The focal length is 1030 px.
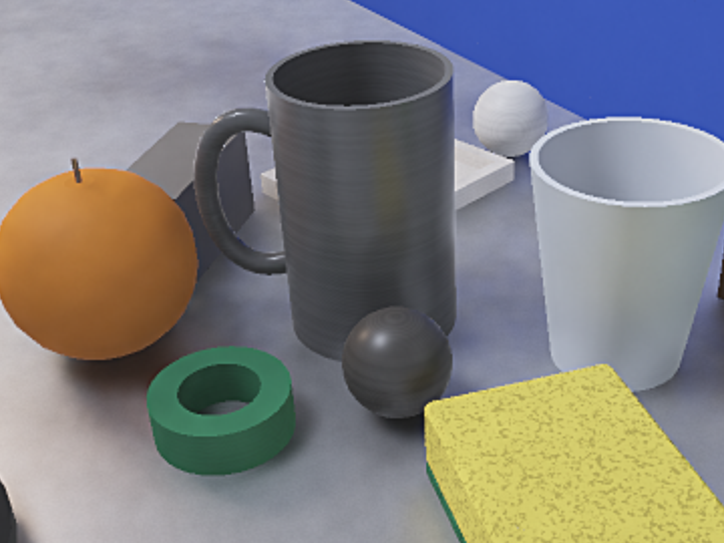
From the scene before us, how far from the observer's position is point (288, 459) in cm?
38.6

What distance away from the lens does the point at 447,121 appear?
0.398 meters

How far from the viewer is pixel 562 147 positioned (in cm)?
41.0

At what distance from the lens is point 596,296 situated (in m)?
0.382

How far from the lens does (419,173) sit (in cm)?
39.4

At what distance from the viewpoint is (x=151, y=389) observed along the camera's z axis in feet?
1.300

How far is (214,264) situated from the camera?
51.1cm

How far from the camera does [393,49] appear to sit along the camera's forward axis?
43.1cm
